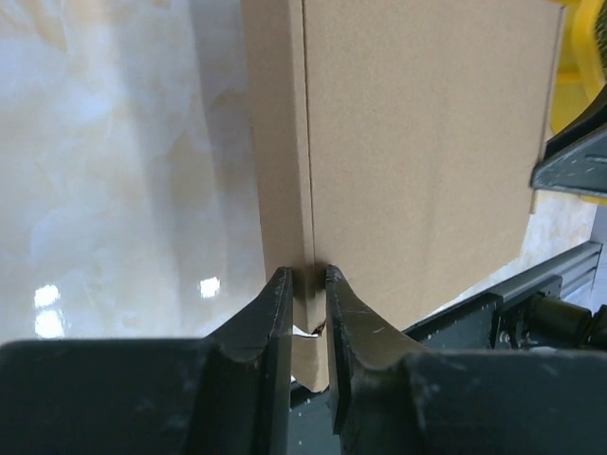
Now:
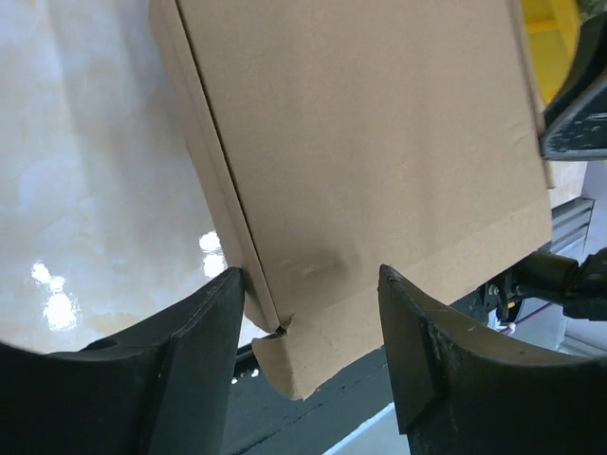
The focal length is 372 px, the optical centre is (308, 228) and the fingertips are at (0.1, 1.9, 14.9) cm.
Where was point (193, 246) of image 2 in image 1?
[193, 292]
